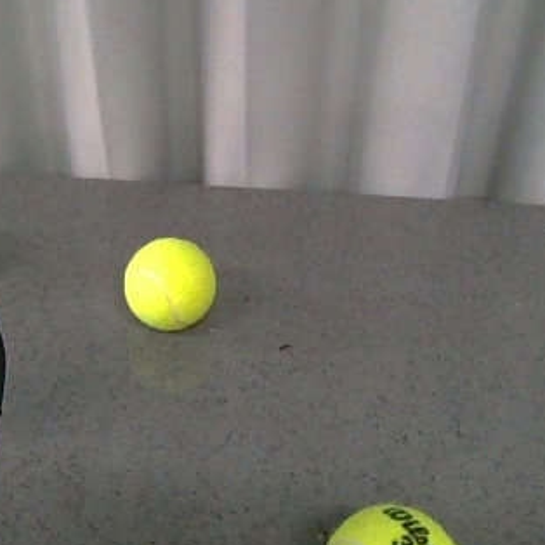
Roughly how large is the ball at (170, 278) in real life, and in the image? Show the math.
True size ~ 6.7 cm
Endpoints: (170, 238), (170, 330)
Size in the image = 330 - 238 = 92 px
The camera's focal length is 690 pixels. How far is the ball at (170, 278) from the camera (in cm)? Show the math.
Distance from the camera = focal length * true size / size in the image = 690 * 6.7 / 92 = 50.2 cm
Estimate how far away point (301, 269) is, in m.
0.59
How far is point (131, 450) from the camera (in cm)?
42.7
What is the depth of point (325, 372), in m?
0.48
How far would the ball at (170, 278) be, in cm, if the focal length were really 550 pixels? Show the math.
Distance from the camera = focal length * true size / size in the image = 550 * 6.7 / 92 = 40.1 cm
